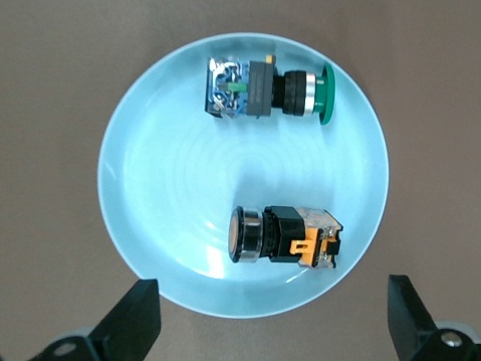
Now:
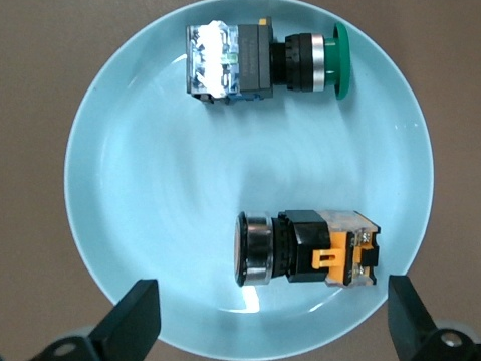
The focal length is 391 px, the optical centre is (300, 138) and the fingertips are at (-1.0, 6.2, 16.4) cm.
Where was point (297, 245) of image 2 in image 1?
[280, 235]
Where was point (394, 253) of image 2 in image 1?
[351, 245]
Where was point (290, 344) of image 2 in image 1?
[265, 307]
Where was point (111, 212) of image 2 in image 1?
[131, 195]
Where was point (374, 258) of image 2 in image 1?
[336, 249]
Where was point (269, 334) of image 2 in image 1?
[250, 298]
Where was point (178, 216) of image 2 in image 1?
[184, 202]
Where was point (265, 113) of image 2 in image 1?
[262, 127]
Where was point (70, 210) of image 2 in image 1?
[101, 192]
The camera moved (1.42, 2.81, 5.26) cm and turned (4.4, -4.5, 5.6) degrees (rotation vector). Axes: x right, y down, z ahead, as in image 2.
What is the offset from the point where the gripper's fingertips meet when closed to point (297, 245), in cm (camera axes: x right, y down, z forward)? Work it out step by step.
In image 1: (280, 235)
Lens distortion: small
Without the rotation = (280, 235) rotated by (-4.4, 4.5, -5.6) degrees = (322, 268)
Disparity in x = 322 - 297 = 25 px
Pixels from centre = 322 - 300 = 22 px
Depth = (focal length * move right - pixels from centre * move ahead) / disparity = (391 * 1.42 - 22 * 5.26) / 25 = (555.22 - 115.72) / 25 = 439.5 / 25 = 17.6 cm
Right of the camera = (x - centre x) * depth / focal length = (297 - 300) * 17.6 / 391 = -0.1 cm
Down from the camera = (y - centre y) * depth / focal length = (245 - 138) * 17.6 / 391 = 4.8 cm
From the fingertips = (right, down, depth) - fingertips = (-0.1, 4.8, 17.6) - (-1.0, 6.2, 16.4) = (0.9, -1.4, 1.2) cm
Between the fingers? maybe
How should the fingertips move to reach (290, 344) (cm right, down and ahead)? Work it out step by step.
In image 1: (265, 307)
Lens distortion: small
Without the rotation = (265, 307) rotated by (-4.4, 4.5, -5.6) degrees = (314, 345)
Disparity in x = 314 - 290 = 24 px
Pixels from centre = 314 - 300 = 14 px
Depth = (focal length * move right - pixels from centre * move ahead) / disparity = (391 * 1.42 - 14 * 5.26) / 24 = (555.22 - 73.64) / 24 = 481.58 / 24 = 20.1 cm
Right of the camera: about -0.5 cm
Down from the camera: about 10.8 cm
From the fingertips = (right, down, depth) - fingertips = (-0.5, 10.8, 20.1) - (-1.0, 6.2, 16.4) = (0.5, 4.6, 3.7) cm
Between the fingers? no
